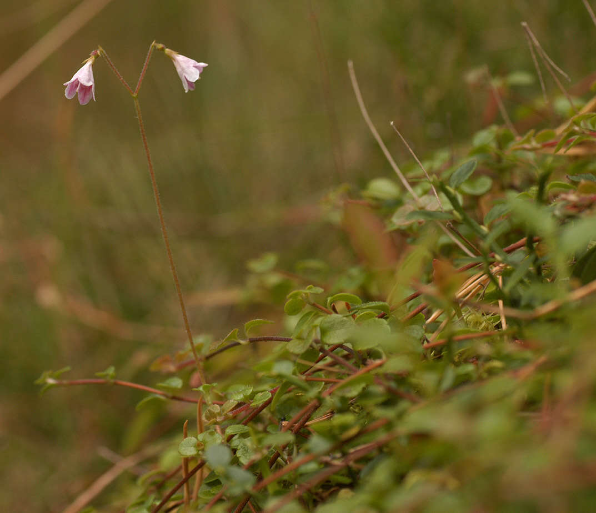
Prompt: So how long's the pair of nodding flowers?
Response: 3.1 cm

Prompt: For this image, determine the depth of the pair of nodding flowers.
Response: 17.7 cm

